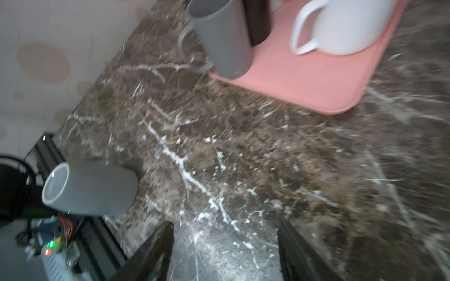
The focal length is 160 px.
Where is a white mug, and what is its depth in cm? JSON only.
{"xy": [350, 22], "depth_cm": 20.0}
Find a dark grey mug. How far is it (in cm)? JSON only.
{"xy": [218, 22], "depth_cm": 21.3}
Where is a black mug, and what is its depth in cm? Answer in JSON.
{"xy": [258, 20], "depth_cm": 28.1}
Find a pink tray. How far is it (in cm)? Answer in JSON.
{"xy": [316, 80], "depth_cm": 24.5}
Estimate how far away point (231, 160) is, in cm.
24.8
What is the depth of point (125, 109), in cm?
40.0
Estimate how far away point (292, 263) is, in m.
0.071
